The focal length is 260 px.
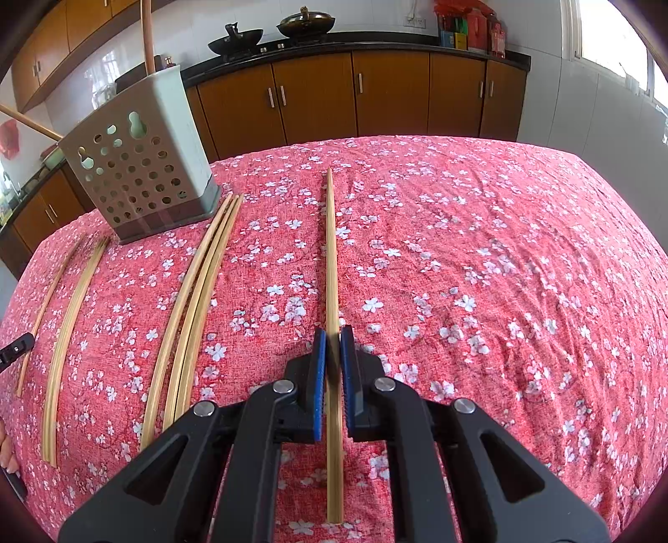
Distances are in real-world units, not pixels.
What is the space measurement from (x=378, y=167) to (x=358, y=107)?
115.5cm

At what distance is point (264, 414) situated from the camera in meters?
0.06

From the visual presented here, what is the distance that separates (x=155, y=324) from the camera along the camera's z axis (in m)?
0.15

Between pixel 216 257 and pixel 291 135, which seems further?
pixel 291 135

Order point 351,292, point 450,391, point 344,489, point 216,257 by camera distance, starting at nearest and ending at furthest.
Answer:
point 344,489 → point 450,391 → point 351,292 → point 216,257

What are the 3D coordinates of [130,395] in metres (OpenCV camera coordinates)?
(-0.129, 0.079, 0.112)

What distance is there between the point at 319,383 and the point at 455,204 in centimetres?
18.8

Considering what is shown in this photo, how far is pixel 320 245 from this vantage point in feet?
0.59

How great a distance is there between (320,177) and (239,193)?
0.271ft

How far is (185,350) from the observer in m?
0.13

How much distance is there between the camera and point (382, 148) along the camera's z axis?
27.9 centimetres

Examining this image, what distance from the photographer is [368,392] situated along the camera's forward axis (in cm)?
7.5

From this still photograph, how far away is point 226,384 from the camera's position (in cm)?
11.9

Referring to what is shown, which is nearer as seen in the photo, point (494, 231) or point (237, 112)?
point (494, 231)

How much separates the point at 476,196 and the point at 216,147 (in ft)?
4.42

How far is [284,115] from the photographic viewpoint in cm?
111.1

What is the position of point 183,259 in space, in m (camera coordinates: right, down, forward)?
(-0.124, -0.010, 0.186)

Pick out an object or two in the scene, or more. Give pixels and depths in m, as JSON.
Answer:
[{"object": "holder", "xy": [138, 166], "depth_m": 0.161}, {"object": "counter", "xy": [501, 292], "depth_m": 0.138}]
